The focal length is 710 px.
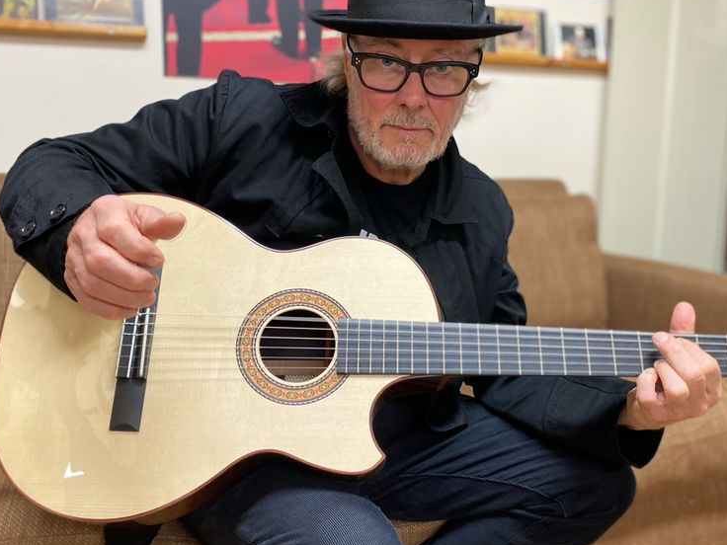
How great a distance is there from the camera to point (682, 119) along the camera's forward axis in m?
2.30

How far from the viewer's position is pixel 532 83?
2.30m

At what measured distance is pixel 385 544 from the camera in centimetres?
99

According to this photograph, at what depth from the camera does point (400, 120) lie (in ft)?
3.76

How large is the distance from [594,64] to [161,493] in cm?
198

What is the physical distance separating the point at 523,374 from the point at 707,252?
1.58m

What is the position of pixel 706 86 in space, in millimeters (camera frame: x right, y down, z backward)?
(1099, -596, -2253)

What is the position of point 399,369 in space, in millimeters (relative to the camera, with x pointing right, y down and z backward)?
(52, 138, -1011)

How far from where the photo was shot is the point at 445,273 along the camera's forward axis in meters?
1.21

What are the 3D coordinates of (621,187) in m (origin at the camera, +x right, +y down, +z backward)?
(0.87, -0.29, -2.38)

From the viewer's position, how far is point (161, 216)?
872mm

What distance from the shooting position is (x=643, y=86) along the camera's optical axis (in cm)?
231

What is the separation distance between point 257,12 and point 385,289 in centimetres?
114

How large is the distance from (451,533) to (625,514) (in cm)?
48

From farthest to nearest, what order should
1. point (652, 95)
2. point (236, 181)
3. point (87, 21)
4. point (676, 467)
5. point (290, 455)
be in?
point (652, 95), point (87, 21), point (676, 467), point (236, 181), point (290, 455)

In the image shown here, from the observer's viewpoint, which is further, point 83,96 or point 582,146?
point 582,146

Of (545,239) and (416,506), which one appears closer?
(416,506)

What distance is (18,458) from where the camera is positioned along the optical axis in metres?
0.95

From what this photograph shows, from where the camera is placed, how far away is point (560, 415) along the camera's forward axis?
1.20 m

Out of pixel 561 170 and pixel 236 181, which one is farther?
pixel 561 170

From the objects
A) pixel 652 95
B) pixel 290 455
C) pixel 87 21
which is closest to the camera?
pixel 290 455

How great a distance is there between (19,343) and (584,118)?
196 cm

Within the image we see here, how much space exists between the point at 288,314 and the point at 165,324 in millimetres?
175
